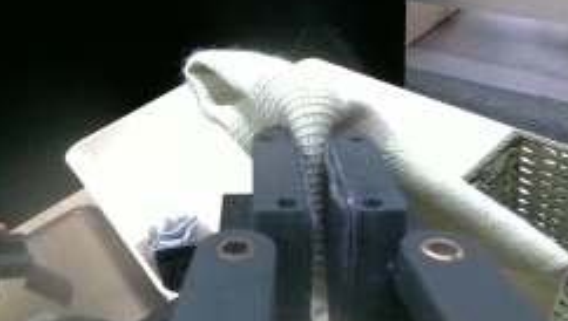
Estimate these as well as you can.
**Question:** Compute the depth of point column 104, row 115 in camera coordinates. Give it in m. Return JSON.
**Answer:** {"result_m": 1.375}

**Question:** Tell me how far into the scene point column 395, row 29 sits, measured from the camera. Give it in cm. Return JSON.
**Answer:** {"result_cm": 147.9}

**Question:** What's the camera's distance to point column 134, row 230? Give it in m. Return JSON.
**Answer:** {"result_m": 0.495}

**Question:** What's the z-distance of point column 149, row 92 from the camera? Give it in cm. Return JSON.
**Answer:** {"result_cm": 144.1}

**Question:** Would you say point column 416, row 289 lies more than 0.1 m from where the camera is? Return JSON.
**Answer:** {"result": false}

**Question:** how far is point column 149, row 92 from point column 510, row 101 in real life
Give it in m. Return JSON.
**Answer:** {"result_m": 1.144}

